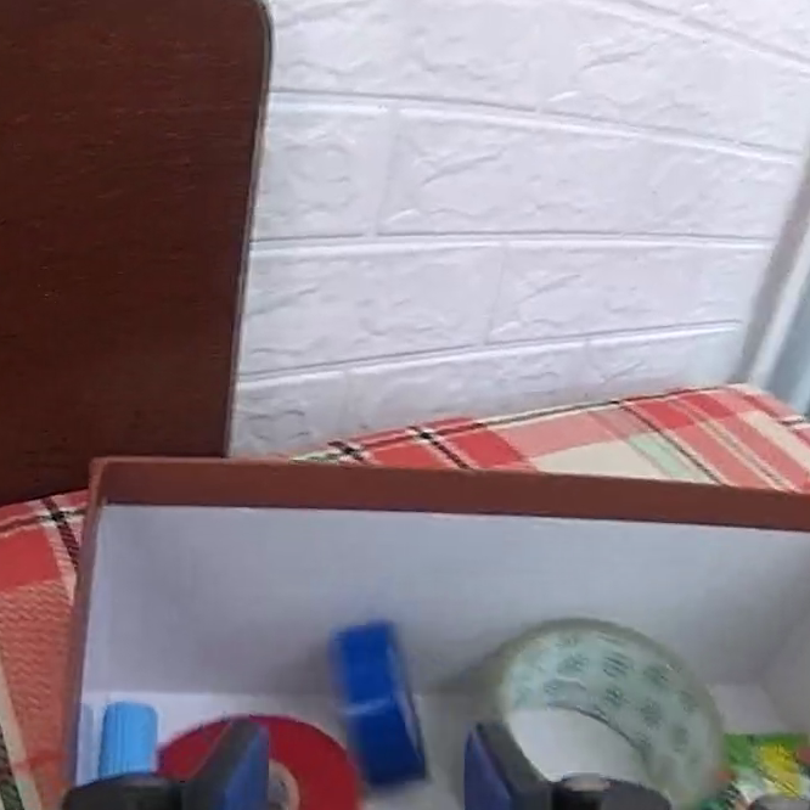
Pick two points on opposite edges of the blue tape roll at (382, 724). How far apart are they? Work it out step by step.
Real size ≈ 5.3 cm
Edges: (357, 625), (395, 783)
Size in the image = √((395 - 357)² + (783 - 625)²) = 163 px
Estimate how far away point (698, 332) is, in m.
0.645
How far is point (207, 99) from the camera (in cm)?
32.9
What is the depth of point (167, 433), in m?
0.413
